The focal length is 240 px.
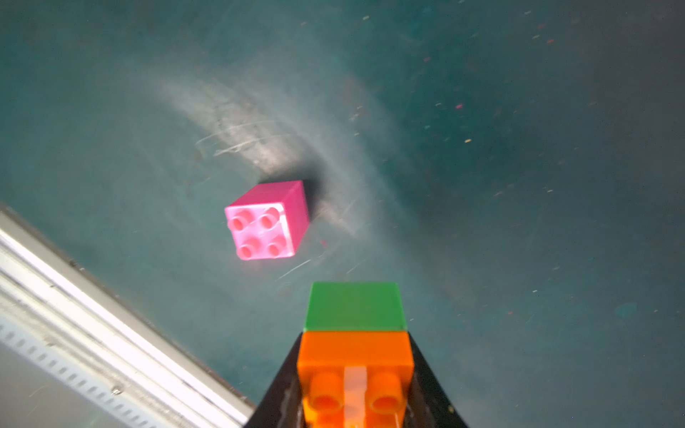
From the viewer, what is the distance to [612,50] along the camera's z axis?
0.129 meters

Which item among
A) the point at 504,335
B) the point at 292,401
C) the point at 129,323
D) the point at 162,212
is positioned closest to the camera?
the point at 292,401

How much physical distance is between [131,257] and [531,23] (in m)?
0.312

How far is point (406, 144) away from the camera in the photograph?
151 mm

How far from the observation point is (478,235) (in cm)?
17.0

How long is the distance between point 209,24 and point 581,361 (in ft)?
1.195

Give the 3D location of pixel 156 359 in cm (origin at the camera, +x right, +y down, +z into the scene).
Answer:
(-18.9, 13.9, 24.1)

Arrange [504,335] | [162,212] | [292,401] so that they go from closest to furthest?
[292,401] < [162,212] < [504,335]

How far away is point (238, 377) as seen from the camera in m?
0.244

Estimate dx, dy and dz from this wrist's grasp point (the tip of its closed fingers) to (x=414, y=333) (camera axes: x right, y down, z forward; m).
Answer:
(0.060, 0.046, 0.111)

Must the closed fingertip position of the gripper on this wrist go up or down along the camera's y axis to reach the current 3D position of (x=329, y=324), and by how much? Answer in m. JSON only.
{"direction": "up", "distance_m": 0.017}

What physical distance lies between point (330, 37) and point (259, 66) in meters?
0.044

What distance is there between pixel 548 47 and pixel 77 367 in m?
0.468

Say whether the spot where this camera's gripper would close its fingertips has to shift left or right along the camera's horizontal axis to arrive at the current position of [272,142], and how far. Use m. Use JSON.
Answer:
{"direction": "left", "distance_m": 0.047}

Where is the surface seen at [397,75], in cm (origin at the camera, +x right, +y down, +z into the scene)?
(3.1, -7.3, 13.8)

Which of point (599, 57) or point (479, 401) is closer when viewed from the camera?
point (599, 57)

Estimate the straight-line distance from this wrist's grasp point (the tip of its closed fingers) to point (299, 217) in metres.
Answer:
0.079

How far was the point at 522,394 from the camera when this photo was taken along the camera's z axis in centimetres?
22.5

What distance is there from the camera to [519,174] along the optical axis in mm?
154

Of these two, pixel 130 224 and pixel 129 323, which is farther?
pixel 129 323

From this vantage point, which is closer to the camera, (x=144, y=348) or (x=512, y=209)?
(x=512, y=209)

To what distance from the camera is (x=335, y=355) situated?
0.231 ft

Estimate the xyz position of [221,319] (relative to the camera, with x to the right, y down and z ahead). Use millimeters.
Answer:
(-111, 91, 216)

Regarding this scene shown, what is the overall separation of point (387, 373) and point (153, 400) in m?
0.330

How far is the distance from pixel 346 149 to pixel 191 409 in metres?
0.316

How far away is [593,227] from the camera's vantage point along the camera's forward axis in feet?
0.537

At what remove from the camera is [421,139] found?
150mm
